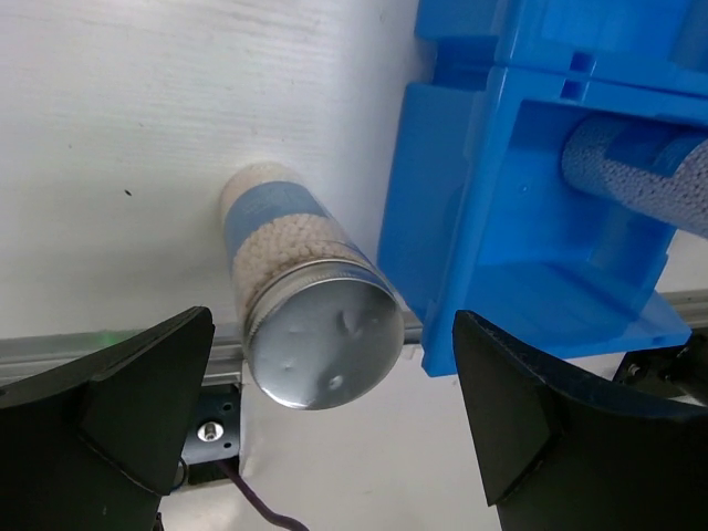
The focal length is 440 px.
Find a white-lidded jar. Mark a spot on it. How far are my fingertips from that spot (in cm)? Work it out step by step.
Where the fingertips would meet: pixel (330, 318), depth ≈ 14.9 cm
White-lidded jar: pixel (321, 315), depth ≈ 14.3 cm
Forward = object depth − fingertip depth = 14.3 − 14.9 = -0.6 cm
Right of the fingertips ≈ -0.3 cm
Down from the fingertips ≈ -0.2 cm
Distance = √(forward² + right² + down²) = √((-0.6)² + (-0.3)² + (-0.2)²) = 0.7 cm
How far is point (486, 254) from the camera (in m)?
0.349
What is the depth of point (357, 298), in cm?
14.4
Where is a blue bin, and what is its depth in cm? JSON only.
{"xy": [456, 185], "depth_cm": 21.2}
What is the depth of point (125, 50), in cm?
21.8
